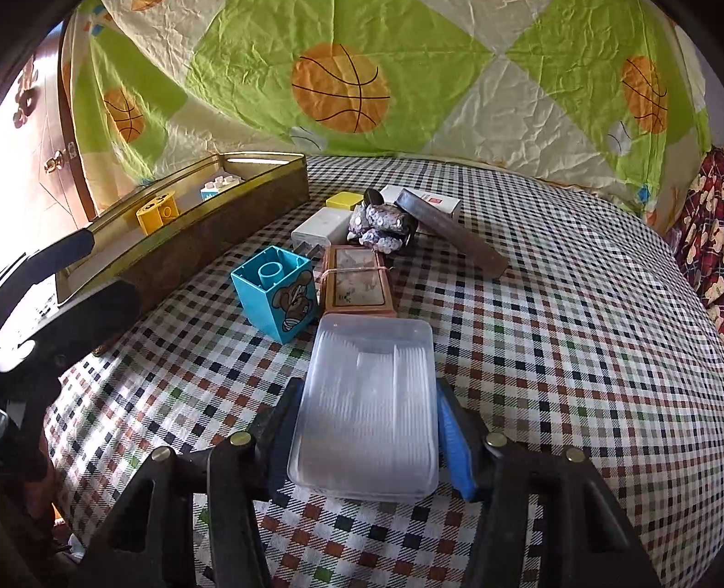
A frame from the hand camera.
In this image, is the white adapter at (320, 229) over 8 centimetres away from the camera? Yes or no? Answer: Yes.
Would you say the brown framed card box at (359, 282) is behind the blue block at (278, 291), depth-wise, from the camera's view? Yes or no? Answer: Yes.
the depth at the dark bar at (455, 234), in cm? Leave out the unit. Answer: 19.0
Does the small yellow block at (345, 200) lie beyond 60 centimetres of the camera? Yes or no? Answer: No.
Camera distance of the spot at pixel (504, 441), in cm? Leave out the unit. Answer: 6.8
